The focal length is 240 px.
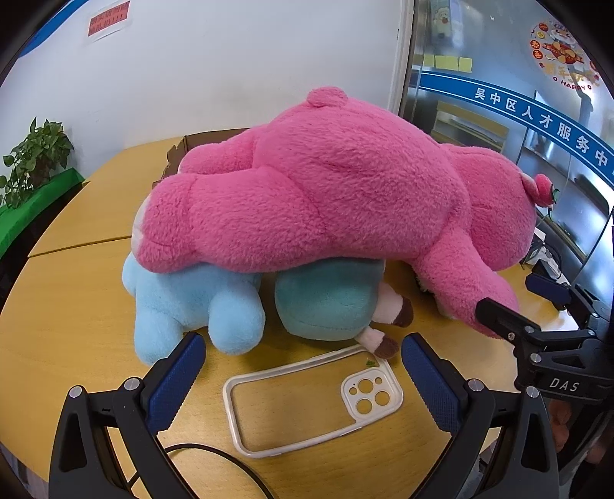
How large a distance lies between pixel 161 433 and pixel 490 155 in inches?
13.67

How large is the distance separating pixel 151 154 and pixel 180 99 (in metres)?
0.32

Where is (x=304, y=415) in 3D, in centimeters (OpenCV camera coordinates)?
(0.0, 12.0, 16.2)

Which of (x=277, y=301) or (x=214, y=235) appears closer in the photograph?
(x=214, y=235)

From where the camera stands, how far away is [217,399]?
0.16 metres

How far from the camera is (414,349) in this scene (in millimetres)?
98

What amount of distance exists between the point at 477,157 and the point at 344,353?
203mm

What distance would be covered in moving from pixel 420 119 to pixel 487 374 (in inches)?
46.71

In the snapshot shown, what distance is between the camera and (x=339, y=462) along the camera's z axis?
5.25 inches

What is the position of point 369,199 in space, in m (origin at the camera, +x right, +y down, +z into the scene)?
(0.032, -0.033, 0.112)

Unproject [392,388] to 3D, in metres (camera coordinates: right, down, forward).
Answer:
(0.078, 0.110, 0.181)

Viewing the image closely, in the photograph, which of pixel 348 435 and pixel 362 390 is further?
pixel 362 390

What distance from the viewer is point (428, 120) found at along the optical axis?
86.7 centimetres

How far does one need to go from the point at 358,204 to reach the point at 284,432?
170mm

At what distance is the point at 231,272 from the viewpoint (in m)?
0.16

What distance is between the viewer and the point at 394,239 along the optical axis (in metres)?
0.12

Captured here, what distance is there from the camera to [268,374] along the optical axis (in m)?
0.18

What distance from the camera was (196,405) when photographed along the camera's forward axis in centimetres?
15.5

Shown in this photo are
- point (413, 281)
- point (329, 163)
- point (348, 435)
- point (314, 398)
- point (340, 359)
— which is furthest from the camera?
point (413, 281)

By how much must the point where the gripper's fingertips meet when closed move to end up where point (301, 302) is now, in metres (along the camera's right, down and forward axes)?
(-0.002, -0.008, 0.040)

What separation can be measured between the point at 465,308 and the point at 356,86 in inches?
44.58

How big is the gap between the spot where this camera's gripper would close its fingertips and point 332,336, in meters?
0.06

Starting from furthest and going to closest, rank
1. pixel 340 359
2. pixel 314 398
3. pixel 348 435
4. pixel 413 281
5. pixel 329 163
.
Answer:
pixel 413 281 > pixel 340 359 > pixel 314 398 > pixel 348 435 > pixel 329 163

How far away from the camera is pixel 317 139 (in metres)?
0.11

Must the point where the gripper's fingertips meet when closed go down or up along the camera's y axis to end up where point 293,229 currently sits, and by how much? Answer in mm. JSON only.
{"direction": "up", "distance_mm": 54}

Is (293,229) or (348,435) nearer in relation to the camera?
(293,229)

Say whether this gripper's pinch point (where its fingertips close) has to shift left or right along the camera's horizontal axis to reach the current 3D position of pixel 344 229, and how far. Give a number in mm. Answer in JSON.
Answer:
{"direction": "right", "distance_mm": 21}
